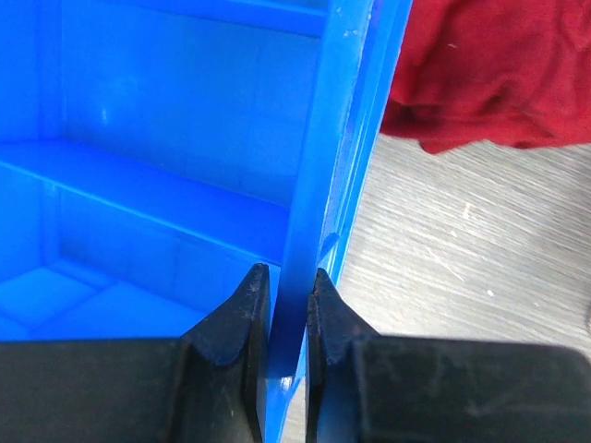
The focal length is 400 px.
| pixel (549, 323) distance from viewpoint (cm) | 29.3 |
| measured depth of pixel (281, 314) (cm) | 9.3 |
| depth at pixel (111, 57) (cm) | 20.5 |
